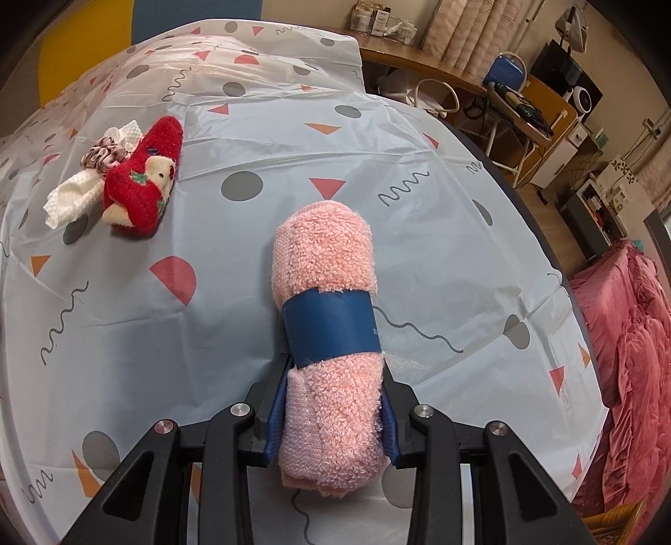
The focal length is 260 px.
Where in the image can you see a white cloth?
(73,195)

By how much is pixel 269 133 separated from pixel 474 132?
5.088 feet

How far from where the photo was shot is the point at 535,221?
24.0 cm

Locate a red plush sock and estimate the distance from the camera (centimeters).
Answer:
(144, 180), 11.9 centimeters

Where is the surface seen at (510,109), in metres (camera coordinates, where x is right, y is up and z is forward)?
(0.845, 0.861, 0.746)

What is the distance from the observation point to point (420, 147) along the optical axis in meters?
0.230

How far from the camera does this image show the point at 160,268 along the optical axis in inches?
5.13

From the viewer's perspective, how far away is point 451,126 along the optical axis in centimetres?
29.4

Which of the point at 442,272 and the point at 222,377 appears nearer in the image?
the point at 222,377

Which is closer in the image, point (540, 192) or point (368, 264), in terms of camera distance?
point (368, 264)

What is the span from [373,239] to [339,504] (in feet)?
0.518

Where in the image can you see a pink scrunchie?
[104,155]

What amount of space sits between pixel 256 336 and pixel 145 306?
0.226ft

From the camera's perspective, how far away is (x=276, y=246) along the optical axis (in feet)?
0.400

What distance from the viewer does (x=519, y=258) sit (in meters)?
0.194

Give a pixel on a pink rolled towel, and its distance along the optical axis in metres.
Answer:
[324, 294], 0.102 metres

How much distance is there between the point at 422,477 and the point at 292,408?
0.174 feet

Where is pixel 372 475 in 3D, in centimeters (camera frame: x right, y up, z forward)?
(1.5, -6.4, 7.4)

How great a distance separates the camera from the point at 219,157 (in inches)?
6.88

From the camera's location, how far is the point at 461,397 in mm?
130

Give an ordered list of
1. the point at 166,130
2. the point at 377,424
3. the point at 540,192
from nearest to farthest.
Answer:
1. the point at 377,424
2. the point at 166,130
3. the point at 540,192
